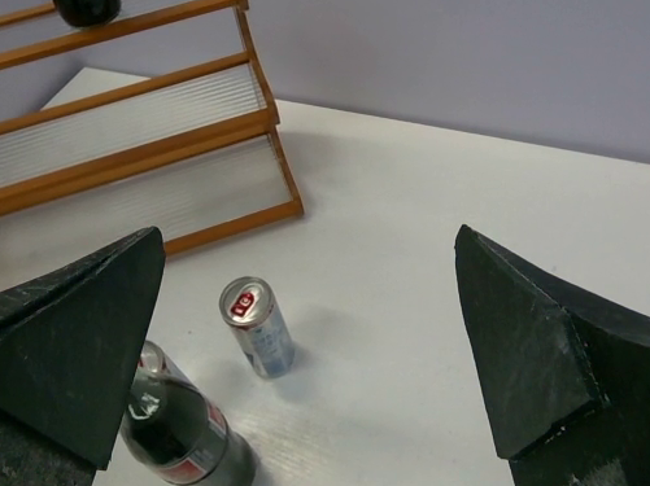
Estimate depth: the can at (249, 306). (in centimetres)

47.4 centimetres

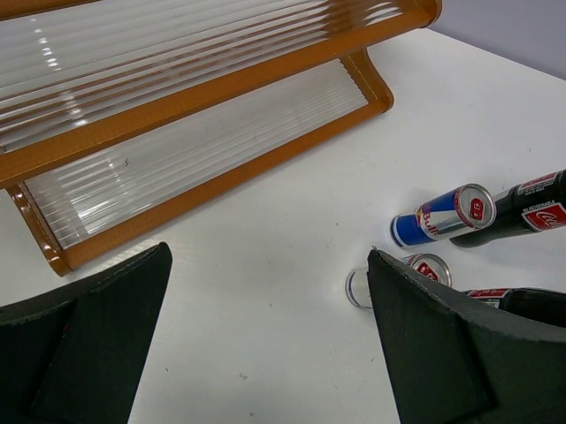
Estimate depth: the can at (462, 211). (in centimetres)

37.5 centimetres

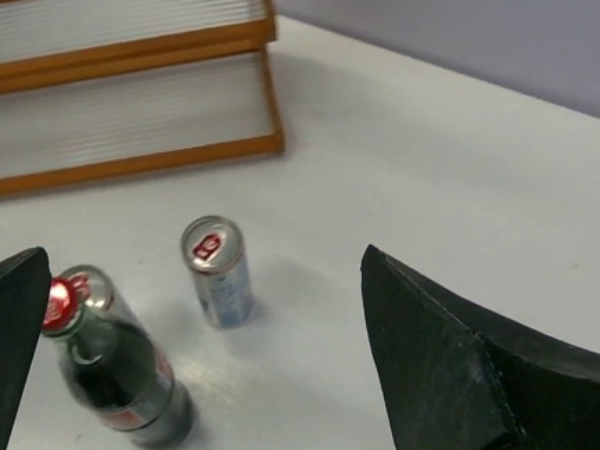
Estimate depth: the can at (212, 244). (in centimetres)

44.2 centimetres

